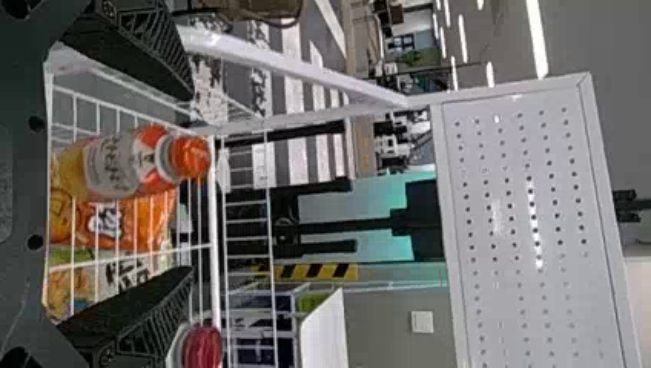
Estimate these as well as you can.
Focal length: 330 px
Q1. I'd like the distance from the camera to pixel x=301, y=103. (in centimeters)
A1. 389.4 cm or so.

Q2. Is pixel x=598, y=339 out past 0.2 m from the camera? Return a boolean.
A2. true

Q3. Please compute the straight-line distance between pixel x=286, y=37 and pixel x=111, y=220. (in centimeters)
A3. It's about 362.3 cm.

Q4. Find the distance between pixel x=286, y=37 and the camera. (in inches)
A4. It's 144.3 in away.

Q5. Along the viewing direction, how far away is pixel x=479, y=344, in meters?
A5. Somewhere near 0.407 m.

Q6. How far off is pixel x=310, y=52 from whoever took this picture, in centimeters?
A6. It's 453.1 cm away.

